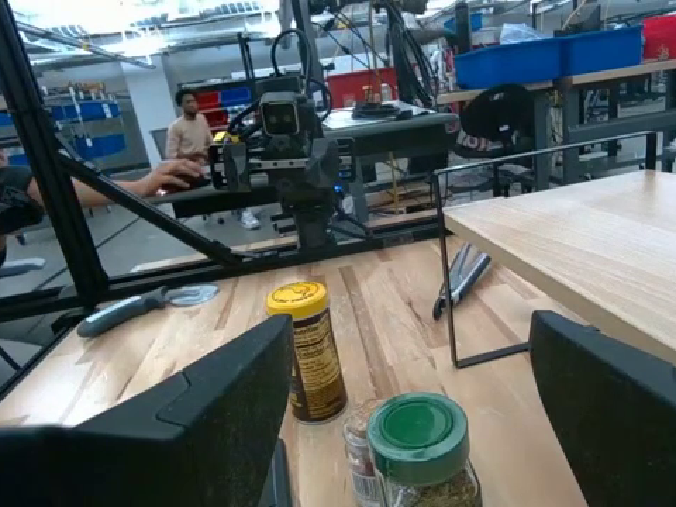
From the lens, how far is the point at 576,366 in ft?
0.273

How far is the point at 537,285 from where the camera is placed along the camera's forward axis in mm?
237

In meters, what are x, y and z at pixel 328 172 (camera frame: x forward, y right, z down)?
(0.616, -0.011, -0.108)

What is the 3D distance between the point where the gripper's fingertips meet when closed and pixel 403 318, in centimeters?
42.3

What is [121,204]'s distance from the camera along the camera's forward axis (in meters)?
0.724

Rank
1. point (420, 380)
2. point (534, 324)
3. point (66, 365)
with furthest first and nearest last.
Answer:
point (66, 365)
point (420, 380)
point (534, 324)

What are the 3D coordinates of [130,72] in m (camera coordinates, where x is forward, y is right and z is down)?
(4.576, -1.989, -1.743)

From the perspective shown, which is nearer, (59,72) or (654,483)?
(654,483)

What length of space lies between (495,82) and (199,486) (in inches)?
113.35

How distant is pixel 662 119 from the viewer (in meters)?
2.876

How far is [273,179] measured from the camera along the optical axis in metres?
0.608

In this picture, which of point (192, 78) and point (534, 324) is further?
point (192, 78)

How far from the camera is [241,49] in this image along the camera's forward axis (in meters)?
4.531

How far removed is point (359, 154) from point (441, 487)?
102.4 centimetres

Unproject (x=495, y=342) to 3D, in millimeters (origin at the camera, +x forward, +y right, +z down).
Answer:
(441, 155, 88)

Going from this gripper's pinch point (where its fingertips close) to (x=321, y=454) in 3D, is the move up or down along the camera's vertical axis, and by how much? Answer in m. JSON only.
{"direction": "down", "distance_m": 0.132}

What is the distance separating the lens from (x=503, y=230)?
301mm

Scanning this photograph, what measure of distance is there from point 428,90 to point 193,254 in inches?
40.16

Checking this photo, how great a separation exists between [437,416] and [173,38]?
4.999m

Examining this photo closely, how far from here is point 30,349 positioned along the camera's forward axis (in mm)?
634

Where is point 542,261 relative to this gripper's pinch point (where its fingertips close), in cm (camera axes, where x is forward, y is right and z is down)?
(13.6, 9.3, -1.5)

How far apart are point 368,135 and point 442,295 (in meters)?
0.691

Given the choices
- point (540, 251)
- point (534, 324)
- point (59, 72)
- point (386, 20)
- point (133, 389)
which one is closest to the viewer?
point (534, 324)

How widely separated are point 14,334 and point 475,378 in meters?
0.681

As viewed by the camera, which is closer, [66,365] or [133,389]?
[133,389]

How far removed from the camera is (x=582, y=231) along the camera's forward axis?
10.73 inches

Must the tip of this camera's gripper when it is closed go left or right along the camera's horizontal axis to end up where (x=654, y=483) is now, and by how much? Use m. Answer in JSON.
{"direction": "right", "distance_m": 0.028}
